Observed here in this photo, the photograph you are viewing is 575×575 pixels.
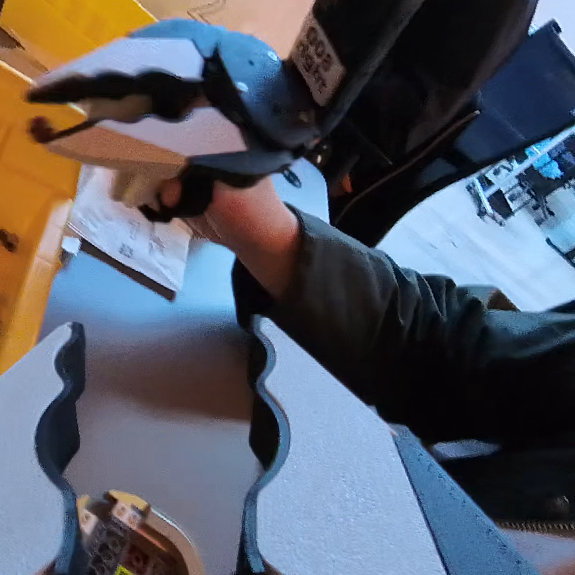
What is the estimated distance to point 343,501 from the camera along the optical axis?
0.080m

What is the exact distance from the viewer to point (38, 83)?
0.755 ft

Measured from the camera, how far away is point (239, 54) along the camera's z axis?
31.6 cm

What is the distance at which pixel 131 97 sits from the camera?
0.275 metres

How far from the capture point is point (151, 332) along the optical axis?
39.2cm

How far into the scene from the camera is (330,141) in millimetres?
1133

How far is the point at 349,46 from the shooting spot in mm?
298

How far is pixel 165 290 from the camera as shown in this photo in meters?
0.436

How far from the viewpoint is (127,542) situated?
26.3 centimetres
